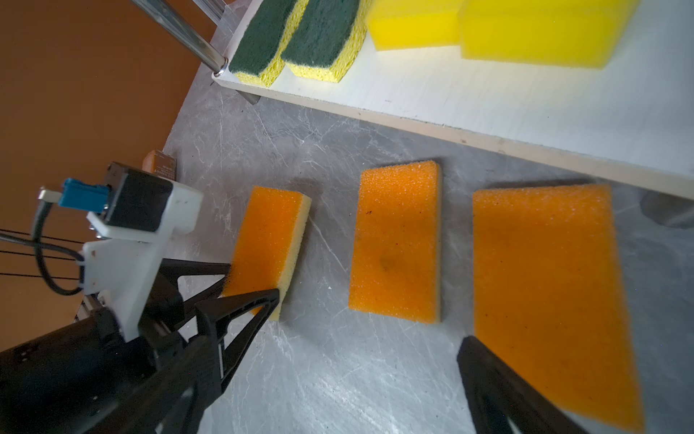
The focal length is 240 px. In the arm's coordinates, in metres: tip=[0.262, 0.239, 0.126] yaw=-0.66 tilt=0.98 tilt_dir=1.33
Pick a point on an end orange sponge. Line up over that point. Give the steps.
End orange sponge: pixel (544, 293)
Spot straight below the gripper: (415, 332)
Offset right in the image ≈ 0.082 m
Offset up in the image ≈ 0.021 m
Image right, in the arm's axes = (cos(yaw), sin(yaw)) = (cos(-0.66), sin(-0.66)) = (0.790, -0.613)
Image up, in the arm's axes = (-sin(yaw), cos(yaw)) = (0.613, 0.790)
Move = offset right × image right + offset up × image up = 0.082 × (0.790, -0.613) + 0.021 × (0.613, 0.790) = (0.078, -0.034) m
New position = tip + move = (0.262, 0.239) + (0.078, -0.034) = (0.340, 0.205) m
Distance to move = √(0.078² + (-0.034)²) = 0.085 m
Already lined up (within 0.02 m)? 0.085 ≥ 0.02, so no
